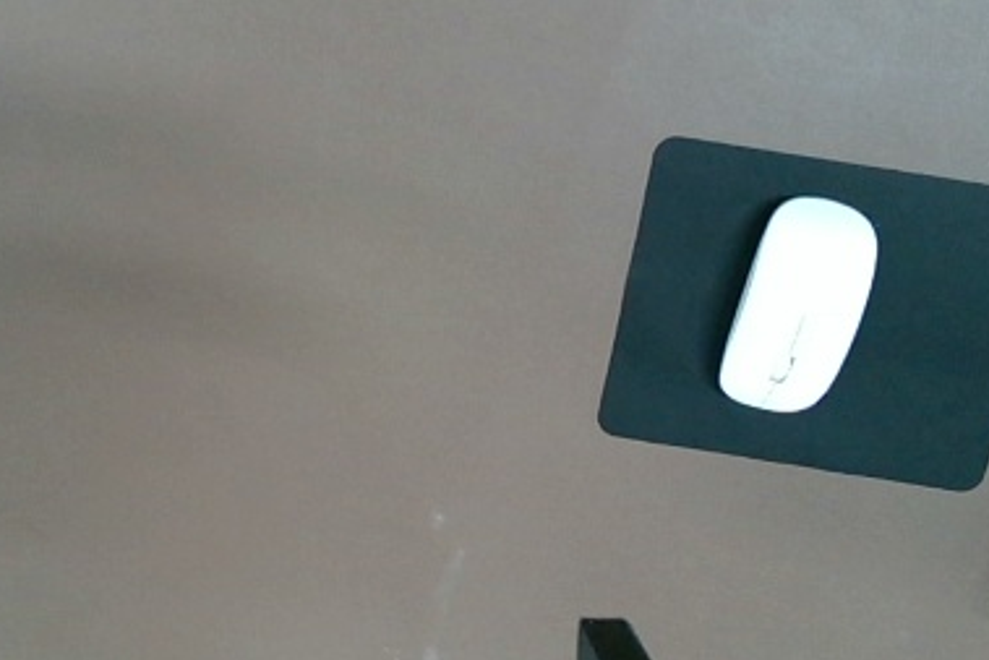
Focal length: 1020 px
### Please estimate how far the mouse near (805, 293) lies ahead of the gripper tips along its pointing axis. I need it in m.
0.336 metres from the fingertips.

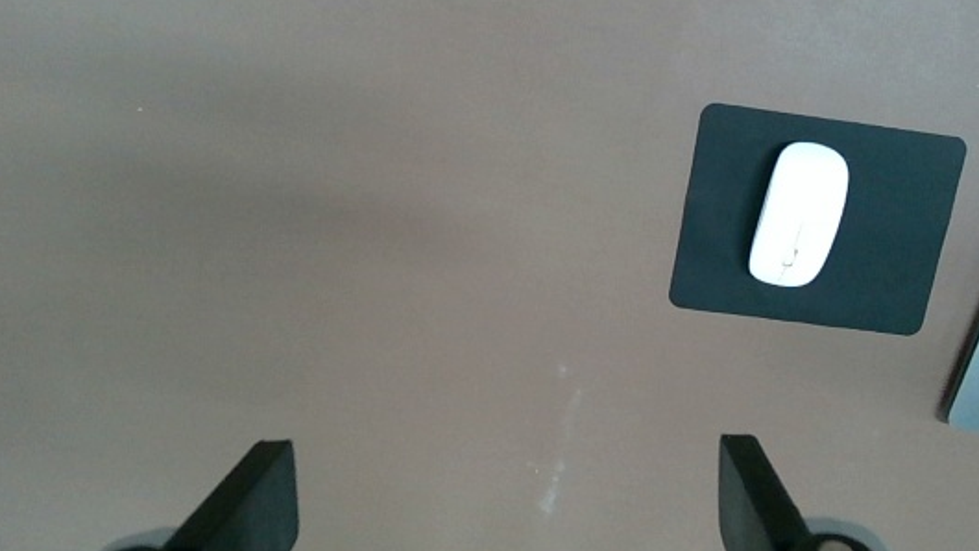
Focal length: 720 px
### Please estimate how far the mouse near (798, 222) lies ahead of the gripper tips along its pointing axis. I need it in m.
0.368 metres from the fingertips.

